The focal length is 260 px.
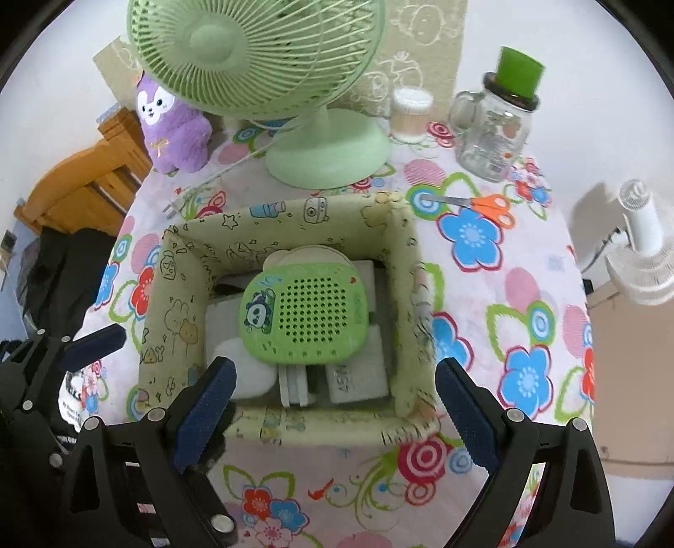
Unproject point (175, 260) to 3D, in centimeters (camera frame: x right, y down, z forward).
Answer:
(-13.4, -2.4, 18.7)

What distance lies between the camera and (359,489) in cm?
18.3

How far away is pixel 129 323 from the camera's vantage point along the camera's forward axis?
26.2 centimetres

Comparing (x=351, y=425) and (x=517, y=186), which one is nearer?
(x=351, y=425)

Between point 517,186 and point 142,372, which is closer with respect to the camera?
point 142,372

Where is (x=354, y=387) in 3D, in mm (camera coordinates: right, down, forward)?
(15, 74, 184)

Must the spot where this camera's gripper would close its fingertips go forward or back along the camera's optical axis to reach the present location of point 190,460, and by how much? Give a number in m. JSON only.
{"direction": "back", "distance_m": 0.066}

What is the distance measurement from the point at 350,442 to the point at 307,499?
0.139m

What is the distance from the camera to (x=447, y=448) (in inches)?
7.41

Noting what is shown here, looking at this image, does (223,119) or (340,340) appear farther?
(223,119)

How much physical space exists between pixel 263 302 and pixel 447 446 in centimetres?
20.4

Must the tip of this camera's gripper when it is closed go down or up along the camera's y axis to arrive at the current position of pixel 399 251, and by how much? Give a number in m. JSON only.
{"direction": "up", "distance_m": 0.062}

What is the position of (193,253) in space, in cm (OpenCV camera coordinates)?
(-12.7, -3.1, 20.7)

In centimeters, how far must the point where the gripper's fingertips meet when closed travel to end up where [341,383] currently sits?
6.5

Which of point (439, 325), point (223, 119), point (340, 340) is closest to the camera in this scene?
point (340, 340)

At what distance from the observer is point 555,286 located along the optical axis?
0.229 m

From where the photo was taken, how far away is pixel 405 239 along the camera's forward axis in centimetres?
16.1

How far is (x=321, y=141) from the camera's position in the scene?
0.301 metres

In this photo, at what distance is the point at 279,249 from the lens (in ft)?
0.695

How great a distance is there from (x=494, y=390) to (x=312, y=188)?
0.304 meters

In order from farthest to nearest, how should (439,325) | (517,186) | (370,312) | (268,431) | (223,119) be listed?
1. (223,119)
2. (517,186)
3. (439,325)
4. (370,312)
5. (268,431)

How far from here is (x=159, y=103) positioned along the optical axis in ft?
0.776

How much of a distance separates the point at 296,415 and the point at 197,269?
154 mm

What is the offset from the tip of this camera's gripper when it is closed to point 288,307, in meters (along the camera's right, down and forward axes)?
(-0.034, -0.023, 0.050)

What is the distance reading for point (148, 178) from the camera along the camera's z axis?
0.367 m

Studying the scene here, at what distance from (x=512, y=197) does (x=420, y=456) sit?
332 millimetres

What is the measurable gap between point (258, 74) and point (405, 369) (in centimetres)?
23.1
